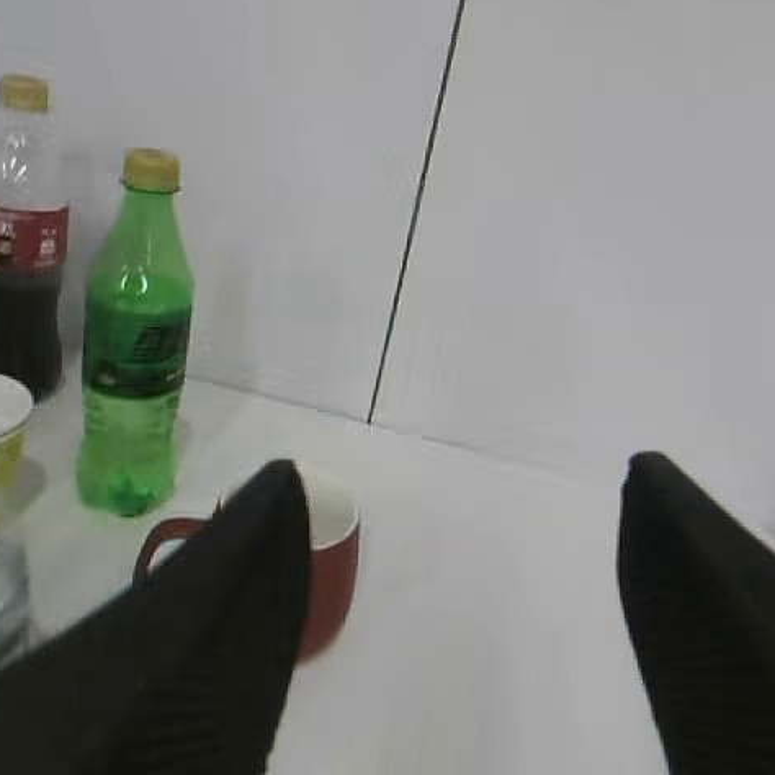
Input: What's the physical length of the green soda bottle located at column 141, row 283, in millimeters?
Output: 226 millimeters
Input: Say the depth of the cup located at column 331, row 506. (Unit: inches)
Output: 17.6 inches
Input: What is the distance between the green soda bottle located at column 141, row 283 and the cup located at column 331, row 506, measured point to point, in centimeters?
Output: 16.8 centimeters
